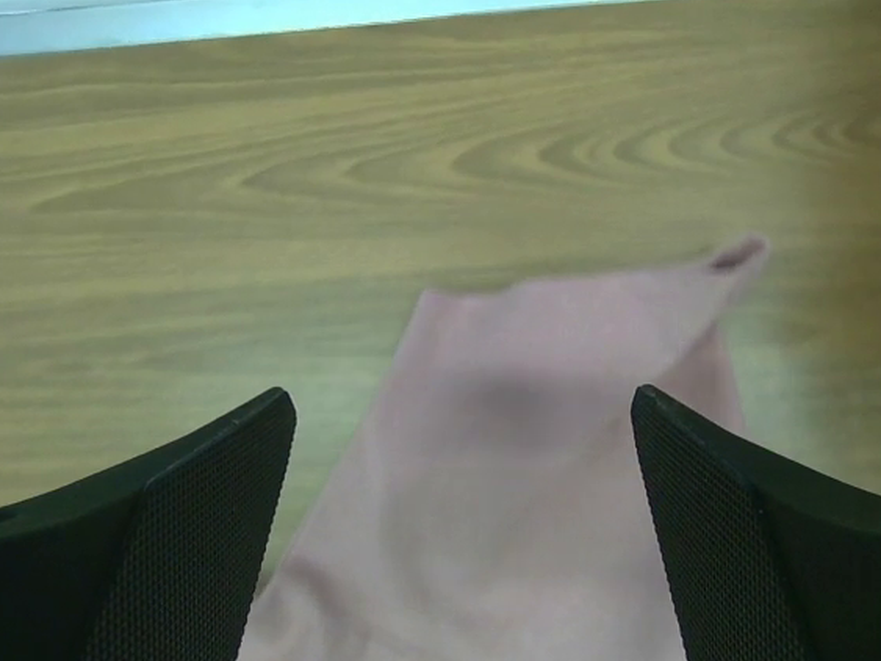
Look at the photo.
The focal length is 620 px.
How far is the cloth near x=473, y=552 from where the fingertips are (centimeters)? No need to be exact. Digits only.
11
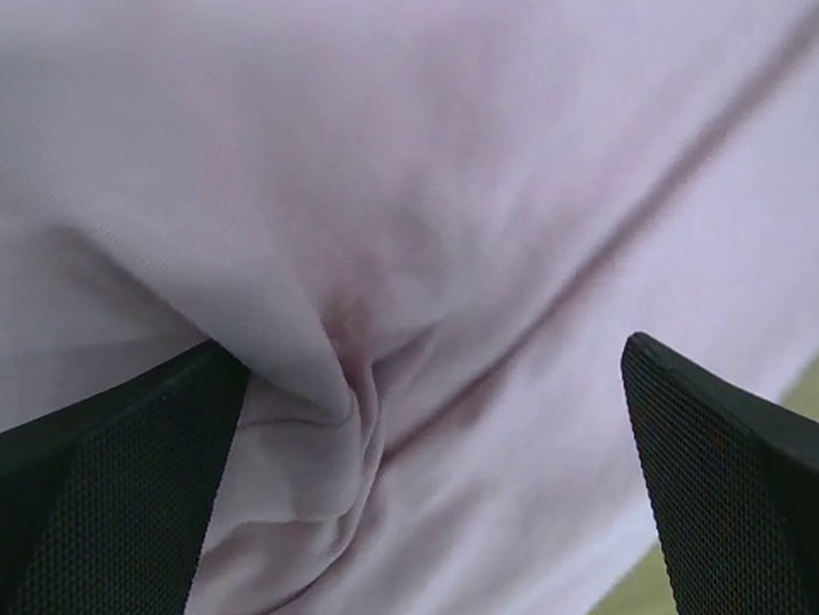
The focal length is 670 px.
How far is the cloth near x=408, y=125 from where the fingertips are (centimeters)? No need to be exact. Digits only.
5
